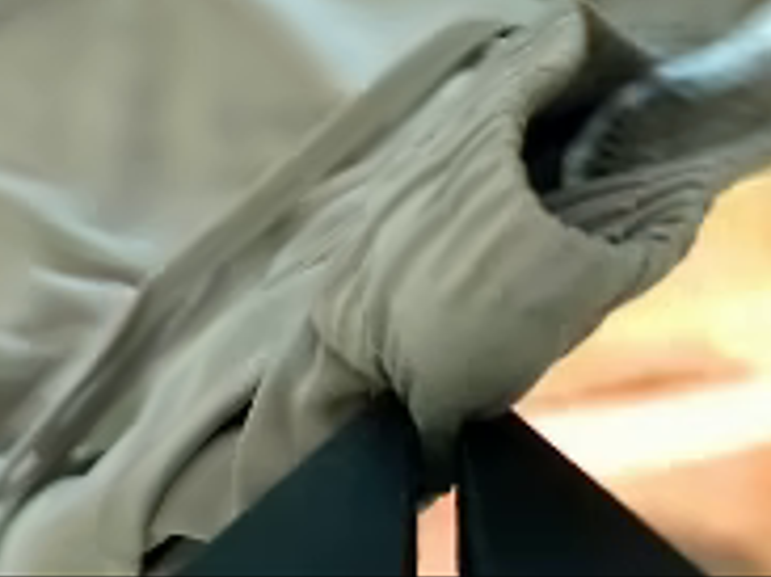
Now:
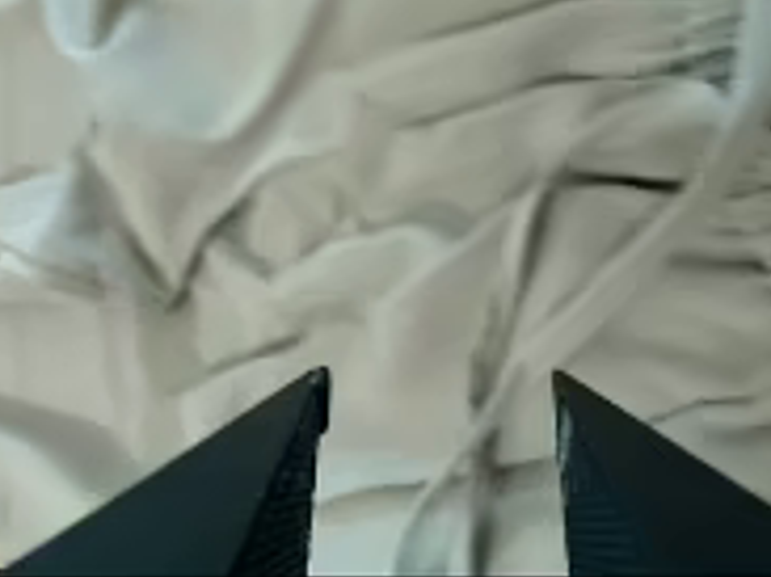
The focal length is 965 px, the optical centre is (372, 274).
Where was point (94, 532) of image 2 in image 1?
on the gripper
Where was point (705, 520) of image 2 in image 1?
on the gripper
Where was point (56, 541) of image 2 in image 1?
on the gripper
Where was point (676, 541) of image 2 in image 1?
on the gripper
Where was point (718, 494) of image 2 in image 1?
on the gripper
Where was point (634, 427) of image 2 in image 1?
on the gripper
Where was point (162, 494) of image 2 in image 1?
on the gripper
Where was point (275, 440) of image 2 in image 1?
on the gripper
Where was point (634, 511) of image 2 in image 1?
on the gripper
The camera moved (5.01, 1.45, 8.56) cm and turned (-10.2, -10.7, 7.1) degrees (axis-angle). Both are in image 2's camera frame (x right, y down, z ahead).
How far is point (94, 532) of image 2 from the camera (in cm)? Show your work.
In image 1: it moves with the camera, so can't triangulate
Depth by eye ~ 11.1 cm
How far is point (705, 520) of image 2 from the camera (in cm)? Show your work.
In image 1: it moves with the camera, so can't triangulate
Depth by eye ~ 11.6 cm
